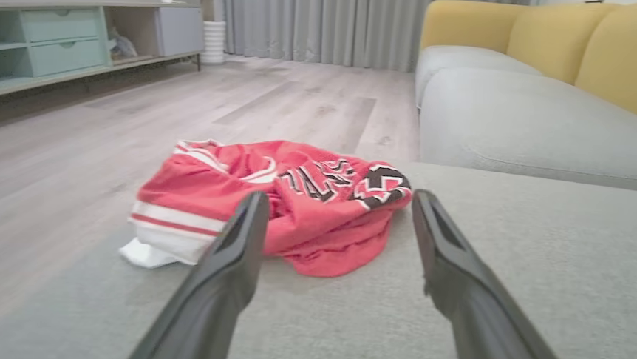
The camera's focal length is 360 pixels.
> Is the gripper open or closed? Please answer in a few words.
The gripper is open.
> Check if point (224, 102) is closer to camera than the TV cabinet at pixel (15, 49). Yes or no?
no
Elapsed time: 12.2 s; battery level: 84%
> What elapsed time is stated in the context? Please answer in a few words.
12.2 s
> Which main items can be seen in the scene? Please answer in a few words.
Red and white garment, sofa, cabinet, curtains, gripper
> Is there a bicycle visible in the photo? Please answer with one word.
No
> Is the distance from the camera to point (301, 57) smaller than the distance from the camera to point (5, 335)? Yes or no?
no
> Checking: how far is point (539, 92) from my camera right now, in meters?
It's roughly 1.03m from the lens.
